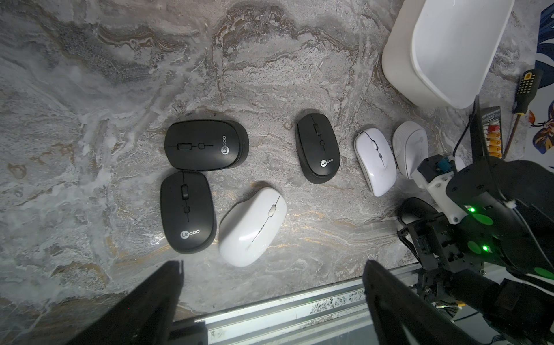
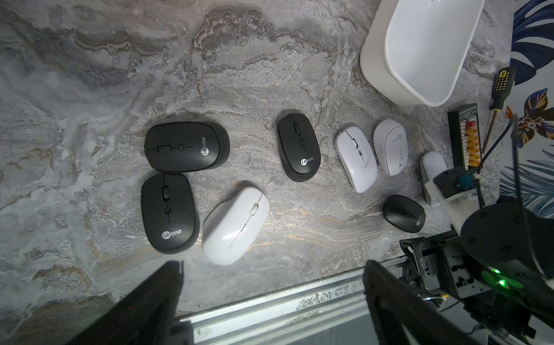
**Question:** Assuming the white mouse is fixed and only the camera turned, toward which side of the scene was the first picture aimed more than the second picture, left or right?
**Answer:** right

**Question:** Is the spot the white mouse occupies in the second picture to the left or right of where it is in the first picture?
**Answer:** right

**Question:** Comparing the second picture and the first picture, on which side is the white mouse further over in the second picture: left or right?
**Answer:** right

